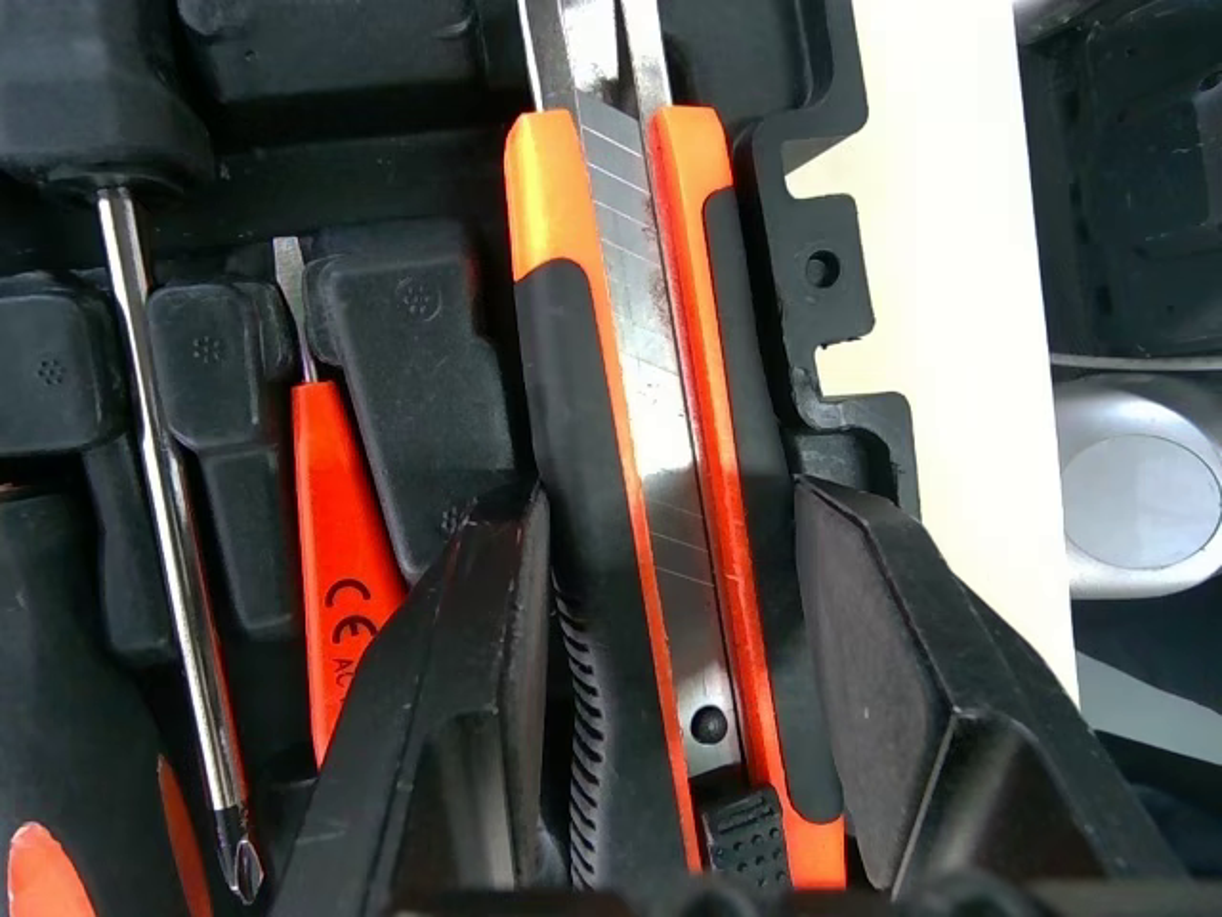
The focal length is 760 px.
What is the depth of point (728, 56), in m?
0.106
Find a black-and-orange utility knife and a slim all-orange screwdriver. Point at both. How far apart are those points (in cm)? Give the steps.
Black-and-orange utility knife: at (642, 459), depth ≈ 10.4 cm
Slim all-orange screwdriver: at (340, 535), depth ≈ 9.6 cm
Difference in the image plane ≈ 4.0 cm
Depth difference = 10.4 - 9.6 = 0.8 cm
Distance = sqrt(difference in the image plane^2 + depth difference^2) = sqrt(4.0^2 + 0.8^2) = 4.1 cm
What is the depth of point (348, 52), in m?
0.094
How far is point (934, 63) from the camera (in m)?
0.121
